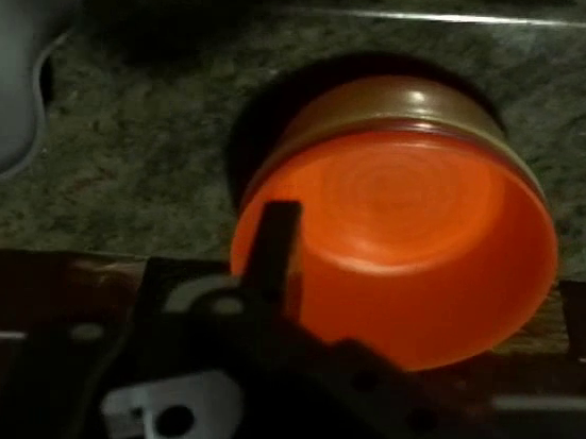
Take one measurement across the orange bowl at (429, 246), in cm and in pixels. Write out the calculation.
Actual span: about 12.2 cm
Edge pixels: (252, 188), (547, 293)
Span in pixels = sqrt((547 - 252)^2 + (293 - 188)^2) = 313 px
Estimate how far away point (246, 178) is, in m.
0.347
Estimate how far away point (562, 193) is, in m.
0.349
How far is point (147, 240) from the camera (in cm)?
37.0
